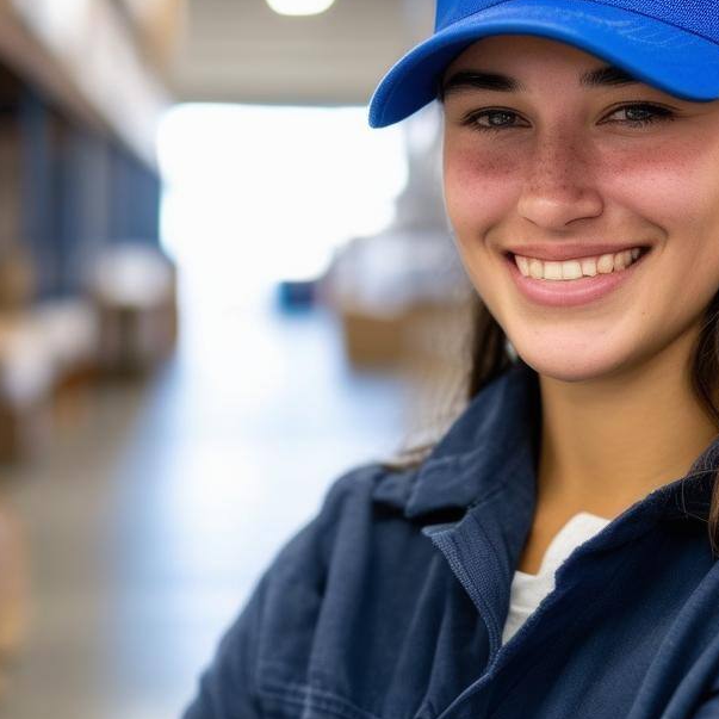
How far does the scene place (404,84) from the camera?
1.40 meters

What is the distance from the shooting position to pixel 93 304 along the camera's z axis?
41.4 ft

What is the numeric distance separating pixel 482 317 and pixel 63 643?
340 cm

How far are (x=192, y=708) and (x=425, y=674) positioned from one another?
1.03 ft

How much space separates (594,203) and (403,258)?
35.5ft

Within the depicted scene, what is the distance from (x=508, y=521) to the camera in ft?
4.89

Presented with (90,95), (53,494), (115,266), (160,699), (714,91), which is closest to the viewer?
(714,91)

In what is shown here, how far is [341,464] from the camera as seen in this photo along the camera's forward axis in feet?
26.3

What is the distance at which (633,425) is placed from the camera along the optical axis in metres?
1.45

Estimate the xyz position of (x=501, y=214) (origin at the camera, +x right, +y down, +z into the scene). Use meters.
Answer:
(0.13, -0.13, 1.41)

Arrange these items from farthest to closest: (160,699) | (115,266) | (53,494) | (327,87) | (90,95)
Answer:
(327,87), (115,266), (90,95), (53,494), (160,699)

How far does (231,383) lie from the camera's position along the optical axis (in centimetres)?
1243

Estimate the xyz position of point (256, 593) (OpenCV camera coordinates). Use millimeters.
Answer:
(-109, 250, 1649)

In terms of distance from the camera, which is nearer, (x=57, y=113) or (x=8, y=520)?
(x=8, y=520)

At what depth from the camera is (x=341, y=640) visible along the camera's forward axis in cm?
150

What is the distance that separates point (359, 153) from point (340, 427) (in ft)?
49.2

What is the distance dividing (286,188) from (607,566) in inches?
944

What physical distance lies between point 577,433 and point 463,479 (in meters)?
0.12

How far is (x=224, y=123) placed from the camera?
23248 mm

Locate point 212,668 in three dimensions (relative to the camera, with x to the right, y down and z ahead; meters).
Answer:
(-0.15, 0.33, 1.64)

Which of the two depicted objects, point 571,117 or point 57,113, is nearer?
point 571,117

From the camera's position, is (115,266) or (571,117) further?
(115,266)

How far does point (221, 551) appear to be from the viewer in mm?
6134
